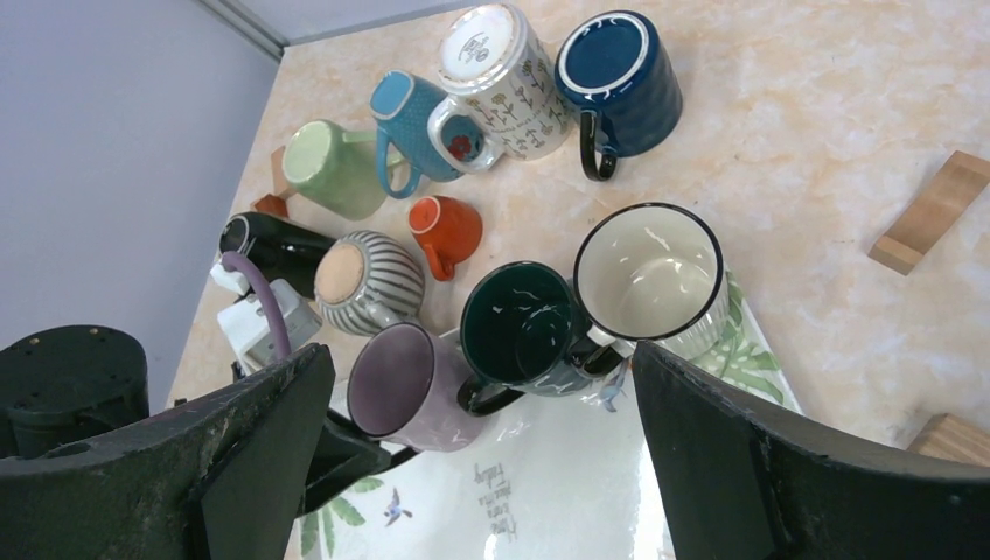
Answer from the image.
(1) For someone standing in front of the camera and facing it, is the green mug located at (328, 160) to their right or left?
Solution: right
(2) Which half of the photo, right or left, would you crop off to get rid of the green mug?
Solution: left
